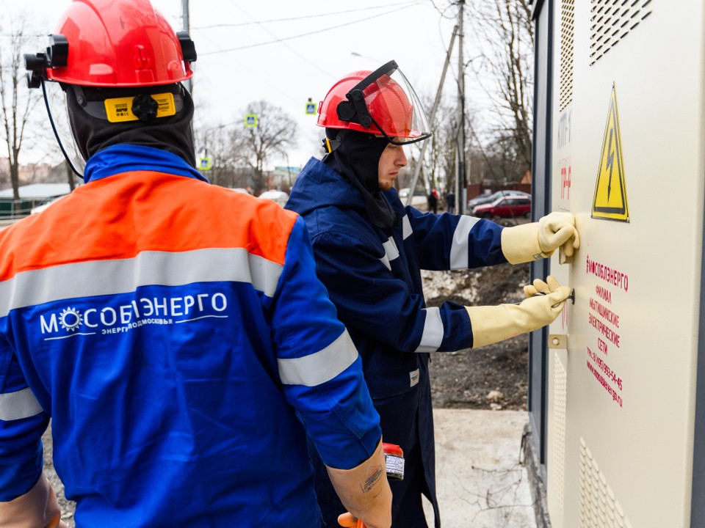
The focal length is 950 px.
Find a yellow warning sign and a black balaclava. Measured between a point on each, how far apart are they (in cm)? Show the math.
Yellow warning sign: pixel (611, 172), depth ≈ 180.2 cm
Black balaclava: pixel (133, 130), depth ≈ 180.8 cm
Gap across the image ≈ 90.9 cm
Depth gap = 180.8 - 180.2 = 0.6 cm
Total distance = √(gap across the image² + depth gap²) = √(90.9² + 0.6²) = 90.9 cm
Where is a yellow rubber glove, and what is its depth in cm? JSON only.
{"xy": [518, 314], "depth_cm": 233.3}
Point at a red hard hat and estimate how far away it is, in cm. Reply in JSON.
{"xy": [375, 105], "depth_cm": 245.9}
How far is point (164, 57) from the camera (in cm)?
184.9
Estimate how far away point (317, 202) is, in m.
2.407
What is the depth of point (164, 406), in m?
1.726
